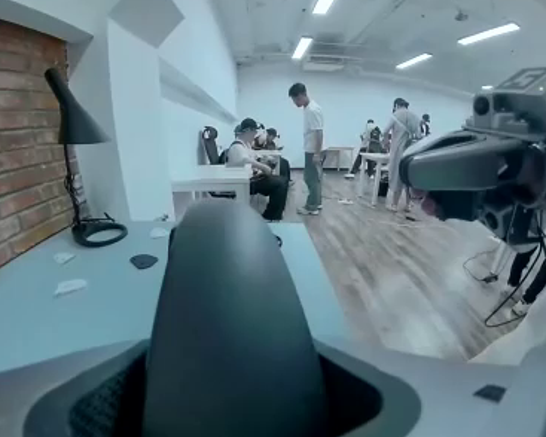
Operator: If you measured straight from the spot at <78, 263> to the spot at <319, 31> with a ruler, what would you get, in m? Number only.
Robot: 5.816
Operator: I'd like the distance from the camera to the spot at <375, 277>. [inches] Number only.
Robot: 70.5
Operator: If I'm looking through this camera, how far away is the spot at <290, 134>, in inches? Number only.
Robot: 227.5
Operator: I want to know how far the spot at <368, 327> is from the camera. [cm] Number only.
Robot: 127.7
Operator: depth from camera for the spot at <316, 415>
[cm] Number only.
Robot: 6.8
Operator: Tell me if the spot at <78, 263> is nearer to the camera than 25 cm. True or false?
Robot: False.
